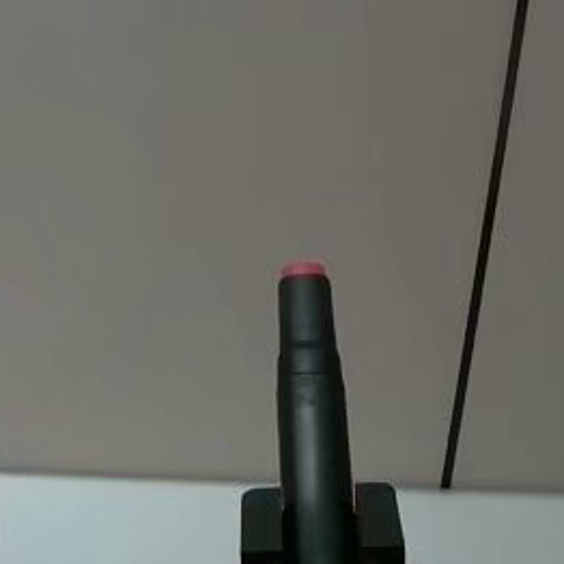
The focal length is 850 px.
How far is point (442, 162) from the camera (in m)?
0.310
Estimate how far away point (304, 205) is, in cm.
31.9
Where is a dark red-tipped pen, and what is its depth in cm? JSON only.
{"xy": [306, 401], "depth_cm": 17.2}
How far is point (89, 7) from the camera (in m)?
0.289
